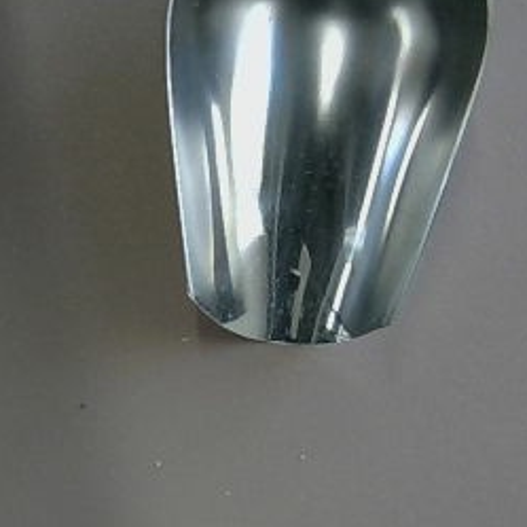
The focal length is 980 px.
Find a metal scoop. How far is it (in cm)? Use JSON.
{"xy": [324, 98], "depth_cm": 31.1}
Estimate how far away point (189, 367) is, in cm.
34.2
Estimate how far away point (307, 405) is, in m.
0.340
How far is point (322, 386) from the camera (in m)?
0.339
